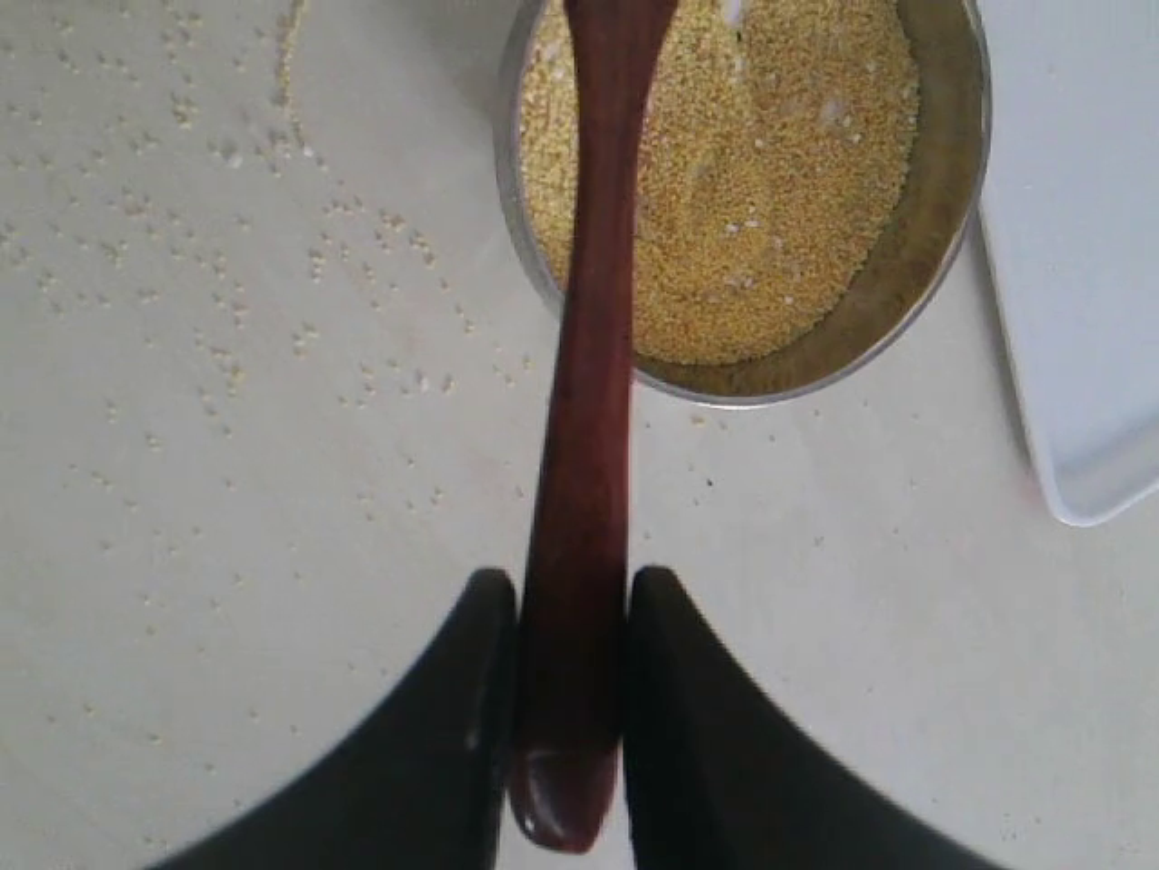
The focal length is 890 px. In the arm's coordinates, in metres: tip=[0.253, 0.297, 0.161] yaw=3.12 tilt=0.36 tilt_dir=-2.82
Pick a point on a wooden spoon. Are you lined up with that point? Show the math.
Wooden spoon: pixel (584, 454)
Where the gripper would land: (571, 633)
Offset right in the picture ≈ -0.001 m
Offset up in the picture ≈ 0.027 m
Picture right, in the arm's axes = (cos(yaw), sin(yaw)) = (cos(3.12), sin(3.12)) = (-1.000, 0.022)
Picture up, in the arm's axes = (-sin(yaw), cos(yaw)) = (-0.022, -1.000)
Move = offset right × picture right + offset up × picture up = -0.001 × (-1.000, 0.022) + 0.027 × (-0.022, -1.000) = (0.000, -0.027) m
Goal = tip + move = (0.253, 0.297) + (0.000, -0.027) = (0.253, 0.270) m
Length of the move = √(0.000² + (-0.027)²) = 0.027 m
Lined up (within 0.02 m)? 0.027 ≥ 0.02, so no
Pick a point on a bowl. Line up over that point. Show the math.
Bowl: pixel (946, 225)
Where the gripper would land: (571, 633)
Offset right in the picture ≈ 0.150 m
Offset up in the picture ≈ 0.049 m
Picture right, in the arm's axes = (cos(yaw), sin(yaw)) = (cos(3.12), sin(3.12)) = (-1.000, 0.022)
Picture up, in the arm's axes = (-sin(yaw), cos(yaw)) = (-0.022, -1.000)
Move = offset right × picture right + offset up × picture up = 0.150 × (-1.000, 0.022) + 0.049 × (-0.022, -1.000) = (-0.151, -0.046) m
Goal = tip + move = (0.253, 0.297) + (-0.151, -0.046) = (0.102, 0.251) m
Length of the move = √((-0.151)² + (-0.046)²) = 0.158 m
Lined up already (within 0.02 m)? 0.158 ≥ 0.02, so no
